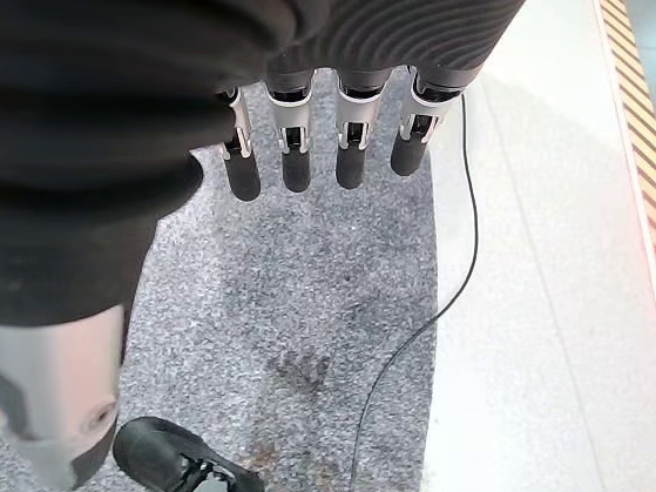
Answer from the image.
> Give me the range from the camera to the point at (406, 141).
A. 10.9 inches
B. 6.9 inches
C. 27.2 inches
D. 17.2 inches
B.
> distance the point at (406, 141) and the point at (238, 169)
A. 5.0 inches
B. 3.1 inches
B.
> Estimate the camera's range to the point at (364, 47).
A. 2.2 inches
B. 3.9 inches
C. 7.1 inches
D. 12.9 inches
B.
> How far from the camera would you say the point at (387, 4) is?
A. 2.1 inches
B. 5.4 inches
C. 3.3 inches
C.
